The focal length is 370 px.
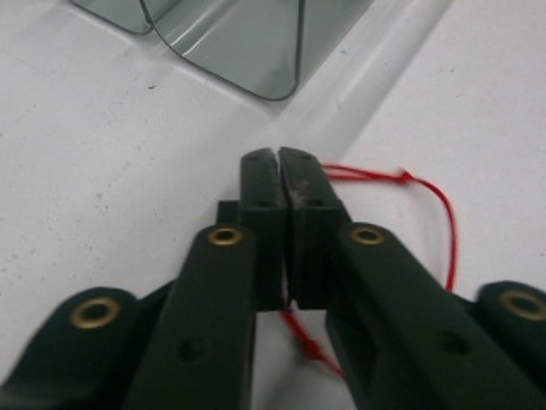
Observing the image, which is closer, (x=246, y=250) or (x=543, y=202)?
(x=246, y=250)

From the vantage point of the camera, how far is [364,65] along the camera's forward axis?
13.3 cm

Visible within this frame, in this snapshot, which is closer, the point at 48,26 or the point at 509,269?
the point at 509,269

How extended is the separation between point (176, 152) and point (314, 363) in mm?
75

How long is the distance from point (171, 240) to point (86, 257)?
0.082ft

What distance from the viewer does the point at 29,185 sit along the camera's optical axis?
11.4 centimetres

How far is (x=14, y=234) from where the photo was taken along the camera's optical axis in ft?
0.351

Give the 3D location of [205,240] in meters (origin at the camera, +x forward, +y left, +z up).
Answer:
(0.075, 0.014, -0.007)

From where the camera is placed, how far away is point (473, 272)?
0.102 meters

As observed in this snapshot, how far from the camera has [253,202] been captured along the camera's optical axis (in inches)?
3.32

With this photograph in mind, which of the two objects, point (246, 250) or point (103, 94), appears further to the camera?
point (103, 94)

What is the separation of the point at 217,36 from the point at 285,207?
0.087 meters

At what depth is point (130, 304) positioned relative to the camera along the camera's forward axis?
6.0 cm

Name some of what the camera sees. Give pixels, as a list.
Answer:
- red string (453, 233)

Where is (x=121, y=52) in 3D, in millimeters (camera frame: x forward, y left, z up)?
(138, 57, 58)

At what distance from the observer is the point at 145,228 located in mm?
107

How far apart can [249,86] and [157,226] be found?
58 millimetres

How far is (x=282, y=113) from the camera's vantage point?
124 mm
